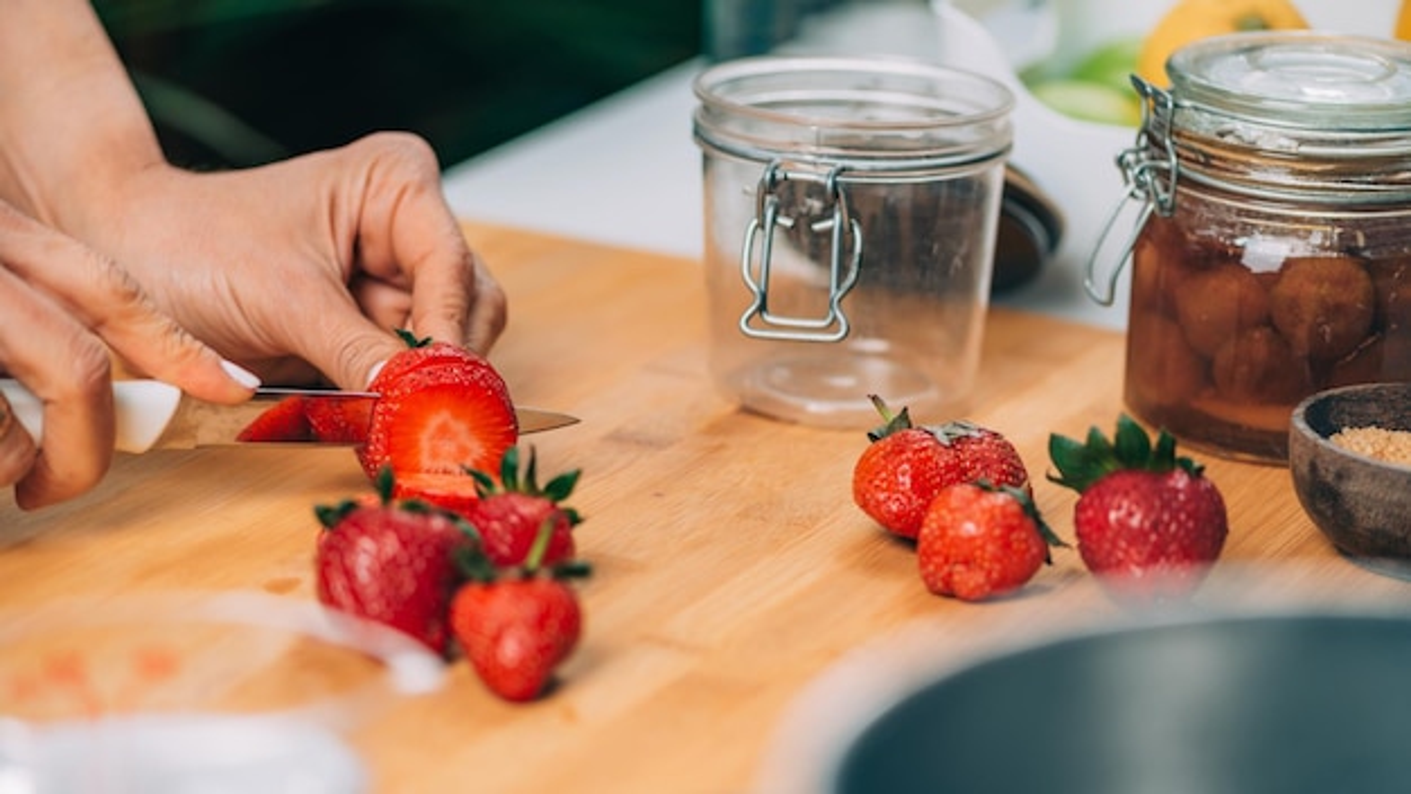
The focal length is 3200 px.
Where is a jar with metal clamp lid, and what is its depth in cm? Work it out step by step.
Pixel: (848, 233)
Edge pixels: (839, 422), (857, 62)
Size in the image = sqrt((857 - 839)**2 + (422 - 62)**2) = 360 px
Actual size ~ 10.7 cm
Depth = focal length * actual size / size in the image = 3200 * 10.7 / 360 = 95.1 cm
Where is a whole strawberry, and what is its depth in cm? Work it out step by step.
Pixel: (1141, 510)
Edge pixels: (1055, 434), (1200, 580)
Size in the image = sqrt((1200 - 1055)**2 + (580 - 434)**2) = 206 px
Actual size ~ 5.1 cm
Depth = focal length * actual size / size in the image = 3200 * 5.1 / 206 = 79.2 cm
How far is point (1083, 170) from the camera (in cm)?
101.8
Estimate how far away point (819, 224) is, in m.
0.92
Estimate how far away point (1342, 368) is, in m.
0.88
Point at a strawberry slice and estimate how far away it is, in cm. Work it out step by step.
Pixel: (440, 420)
Edge pixels: (359, 447), (510, 402)
Size in the image = sqrt((510 - 359)**2 + (447 - 402)**2) = 158 px
Actual size ~ 4.1 cm
Depth = focal length * actual size / size in the image = 3200 * 4.1 / 158 = 83.0 cm
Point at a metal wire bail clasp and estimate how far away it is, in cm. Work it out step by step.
Pixel: (1141, 186)
Edge pixels: (1103, 305), (1168, 93)
Size in the image = sqrt((1168 - 1103)**2 + (305 - 93)**2) = 222 px
Actual size ~ 6.2 cm
Depth = focal length * actual size / size in the image = 3200 * 6.2 / 222 = 89.4 cm
